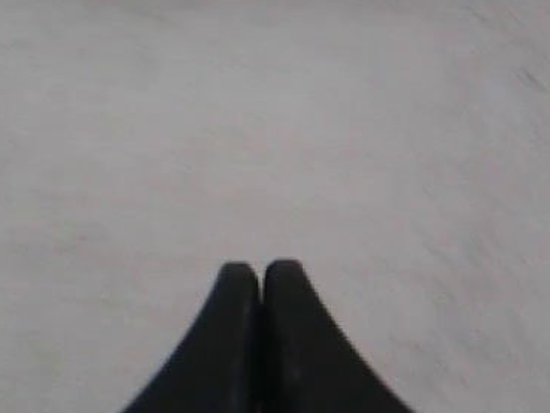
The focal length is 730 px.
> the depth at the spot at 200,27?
Estimated at 10.0 inches.
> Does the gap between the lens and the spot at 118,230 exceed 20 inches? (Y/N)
N
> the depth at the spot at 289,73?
Around 9.6 inches.
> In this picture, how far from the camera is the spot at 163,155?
It's about 9.5 inches away.
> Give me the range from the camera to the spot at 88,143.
It's roughly 9.6 inches from the lens.
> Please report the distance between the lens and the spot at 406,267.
Roughly 8.7 inches.
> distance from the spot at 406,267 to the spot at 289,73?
Looks like 2.9 inches.
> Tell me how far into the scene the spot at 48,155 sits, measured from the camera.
9.7 inches.
